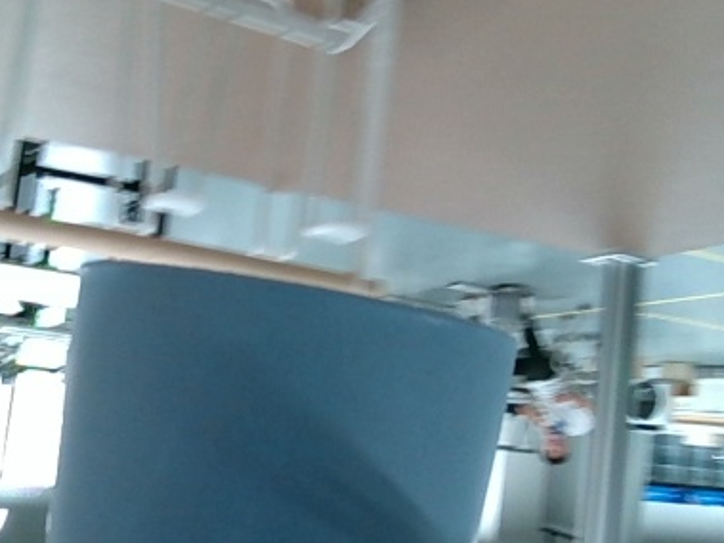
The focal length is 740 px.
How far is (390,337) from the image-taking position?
0.112 m

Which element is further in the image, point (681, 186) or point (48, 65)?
point (681, 186)

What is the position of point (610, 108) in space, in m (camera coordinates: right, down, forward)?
(0.173, -0.113, 0.547)

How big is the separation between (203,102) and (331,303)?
0.518 meters

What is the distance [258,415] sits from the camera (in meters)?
0.107

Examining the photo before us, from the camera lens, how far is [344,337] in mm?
110

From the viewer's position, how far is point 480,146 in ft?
2.109

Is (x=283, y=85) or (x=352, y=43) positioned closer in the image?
(x=352, y=43)

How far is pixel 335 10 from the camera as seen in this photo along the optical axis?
43.8 centimetres

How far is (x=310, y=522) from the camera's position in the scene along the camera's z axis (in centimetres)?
10.9

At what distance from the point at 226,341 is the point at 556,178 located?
2.092ft

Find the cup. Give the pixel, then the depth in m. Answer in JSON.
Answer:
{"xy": [266, 524], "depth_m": 0.107}

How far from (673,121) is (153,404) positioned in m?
0.534

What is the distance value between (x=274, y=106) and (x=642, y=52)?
0.872 feet

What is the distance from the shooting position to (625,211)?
790mm

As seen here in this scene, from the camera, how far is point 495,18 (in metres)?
0.440

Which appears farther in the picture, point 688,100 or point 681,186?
point 681,186

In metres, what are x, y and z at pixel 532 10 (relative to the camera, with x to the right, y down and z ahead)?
(0.093, -0.143, 0.431)
